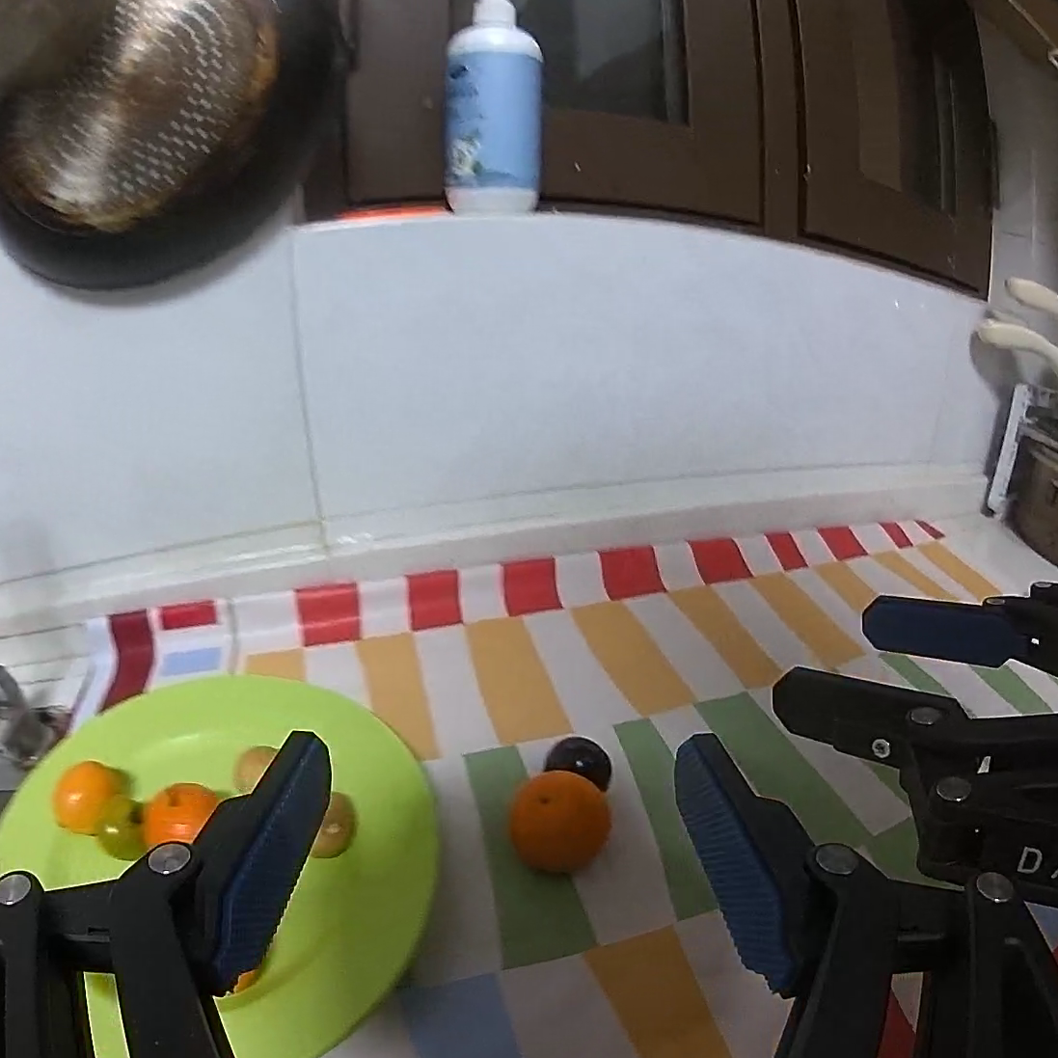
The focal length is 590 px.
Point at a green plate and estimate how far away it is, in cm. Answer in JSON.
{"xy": [374, 897], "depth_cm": 20.0}
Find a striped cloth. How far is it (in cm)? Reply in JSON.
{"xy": [664, 993], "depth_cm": 17.3}
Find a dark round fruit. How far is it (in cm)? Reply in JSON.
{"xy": [580, 765], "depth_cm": 24.7}
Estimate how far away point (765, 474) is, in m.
0.448
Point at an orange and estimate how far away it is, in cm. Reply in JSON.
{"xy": [559, 821], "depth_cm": 21.3}
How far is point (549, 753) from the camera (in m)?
0.260
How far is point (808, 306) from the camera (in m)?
0.379
